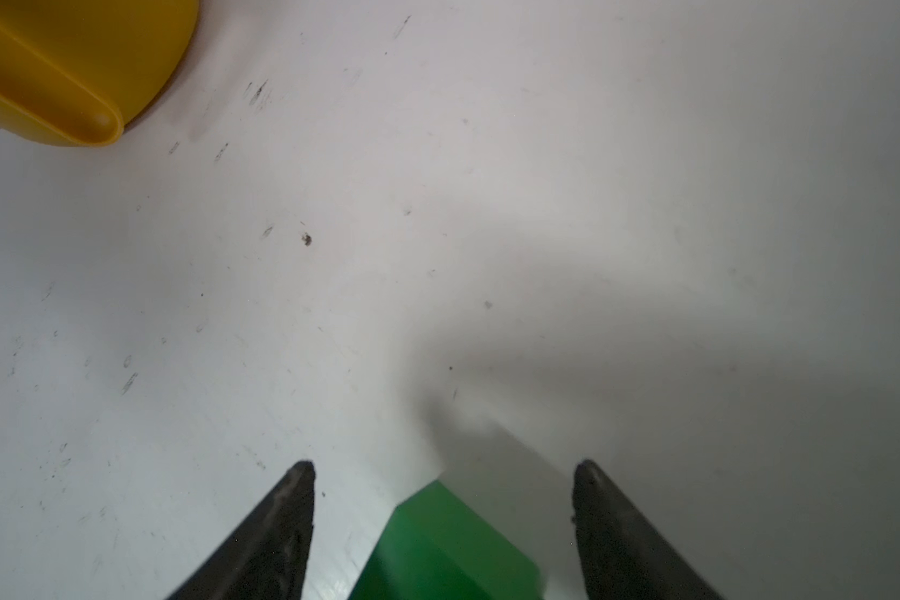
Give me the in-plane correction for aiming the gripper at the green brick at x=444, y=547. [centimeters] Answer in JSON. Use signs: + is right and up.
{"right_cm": 0.0, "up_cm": -1.4}
